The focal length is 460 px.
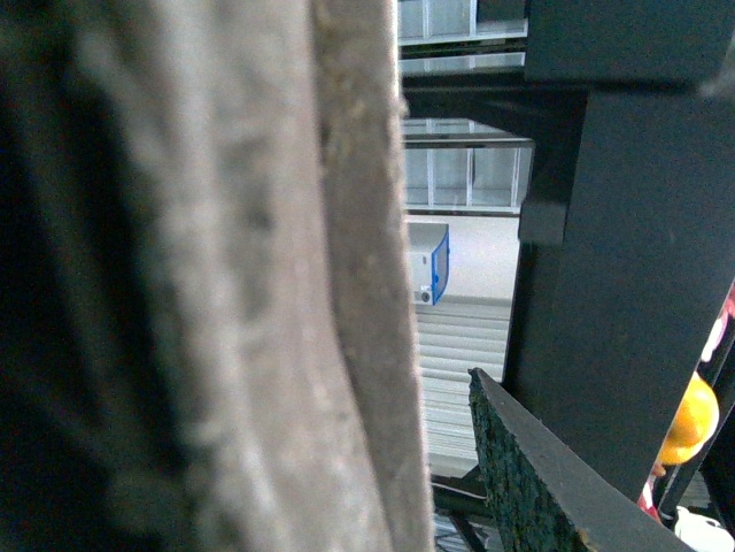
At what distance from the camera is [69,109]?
0.186 feet

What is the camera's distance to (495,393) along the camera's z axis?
3.55 inches

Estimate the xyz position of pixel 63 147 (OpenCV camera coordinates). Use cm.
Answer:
(-3.8, -1.7, 5.7)

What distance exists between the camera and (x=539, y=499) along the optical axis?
0.07 meters

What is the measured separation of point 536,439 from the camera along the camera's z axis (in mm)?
77

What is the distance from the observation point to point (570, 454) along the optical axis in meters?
0.07

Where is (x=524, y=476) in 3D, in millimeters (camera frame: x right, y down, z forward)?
(25, 32, 74)

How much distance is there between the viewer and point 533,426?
8.0 centimetres

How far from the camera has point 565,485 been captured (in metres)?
0.07

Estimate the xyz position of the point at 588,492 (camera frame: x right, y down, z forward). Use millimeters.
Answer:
(32, 31, 66)

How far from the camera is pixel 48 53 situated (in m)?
0.06

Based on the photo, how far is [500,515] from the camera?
85 millimetres
